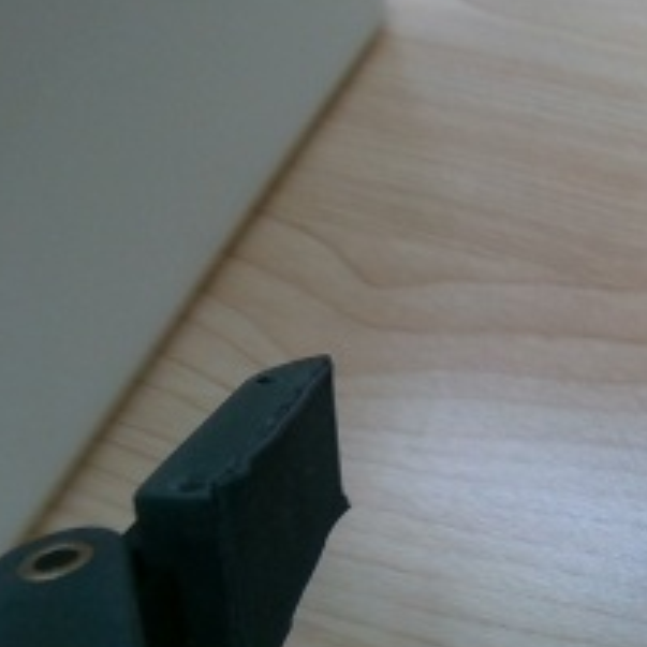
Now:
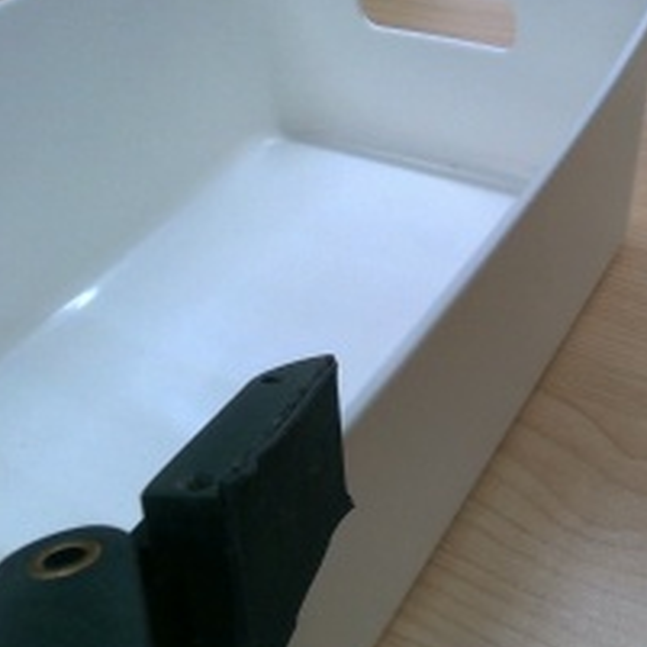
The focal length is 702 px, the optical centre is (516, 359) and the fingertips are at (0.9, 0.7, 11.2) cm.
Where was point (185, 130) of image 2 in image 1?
out of view
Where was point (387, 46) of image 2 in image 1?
out of view
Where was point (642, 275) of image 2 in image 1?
[405, 66]
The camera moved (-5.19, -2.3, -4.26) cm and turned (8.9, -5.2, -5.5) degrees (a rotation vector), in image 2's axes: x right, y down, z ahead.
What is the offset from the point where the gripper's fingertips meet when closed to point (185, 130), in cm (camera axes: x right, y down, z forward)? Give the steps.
Match in image 1: out of view, so can't triangulate
Depth: about 29.1 cm
Right of the camera: about -13.9 cm
Down from the camera: about -9.6 cm
From the fingertips = (right, down, depth) - fingertips = (-13.9, -9.6, 29.1) - (0.9, 0.7, 11.2) = (-14.8, -10.3, 17.9) cm
Is that point where the fingertips would close? no
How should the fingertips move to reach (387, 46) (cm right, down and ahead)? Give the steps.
Match in image 1: out of view, so can't triangulate
Depth: about 28.5 cm
Right of the camera = (x - centre x) * depth / focal length = (387 - 516) * 28.5 / 702 = -5.2 cm
Down from the camera = (y - centre y) * depth / focal length = (46 - 359) * 28.5 / 702 = -12.7 cm
From the fingertips = (right, down, depth) - fingertips = (-5.2, -12.7, 28.5) - (0.9, 0.7, 11.2) = (-6.1, -13.4, 17.3) cm
Is that point where the fingertips would close? no
